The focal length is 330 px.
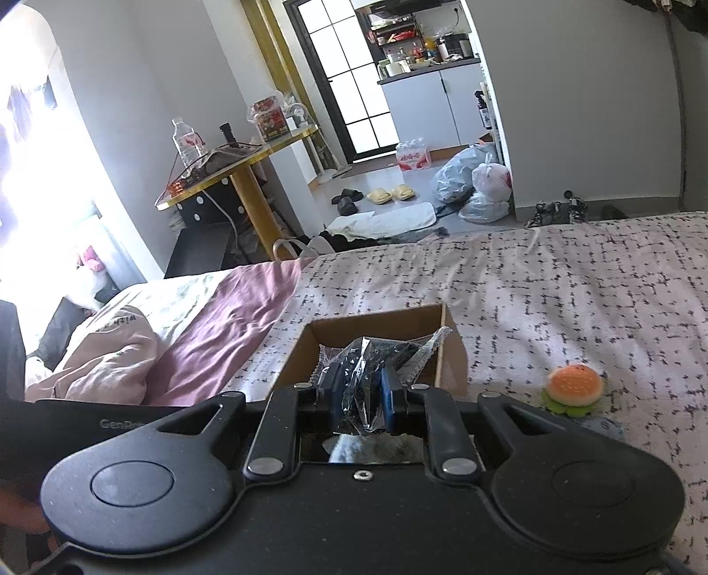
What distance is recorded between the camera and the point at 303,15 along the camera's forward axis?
2.294m

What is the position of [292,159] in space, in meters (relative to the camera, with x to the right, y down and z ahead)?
(-0.407, -0.758, 1.758)

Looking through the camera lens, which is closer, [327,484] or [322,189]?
[327,484]

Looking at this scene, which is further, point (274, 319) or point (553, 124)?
point (553, 124)

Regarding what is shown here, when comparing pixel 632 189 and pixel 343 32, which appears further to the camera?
pixel 343 32

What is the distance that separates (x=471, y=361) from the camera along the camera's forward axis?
1.155ft

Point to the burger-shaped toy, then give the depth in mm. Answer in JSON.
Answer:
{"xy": [574, 386], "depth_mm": 245}

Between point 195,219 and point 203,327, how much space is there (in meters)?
0.923

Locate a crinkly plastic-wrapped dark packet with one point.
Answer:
(376, 358)

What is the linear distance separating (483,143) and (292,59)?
2.190 metres

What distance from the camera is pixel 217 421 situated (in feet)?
0.237

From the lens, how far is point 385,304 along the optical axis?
481 millimetres

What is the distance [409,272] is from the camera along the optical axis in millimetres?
531

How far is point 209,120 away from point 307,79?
69.05 inches

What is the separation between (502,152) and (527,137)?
0.918 feet

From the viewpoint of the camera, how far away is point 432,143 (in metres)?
2.408

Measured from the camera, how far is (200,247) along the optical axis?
50.00 inches

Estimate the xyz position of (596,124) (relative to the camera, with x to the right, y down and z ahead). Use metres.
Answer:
(0.966, -0.693, 0.986)

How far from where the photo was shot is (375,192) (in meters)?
2.122
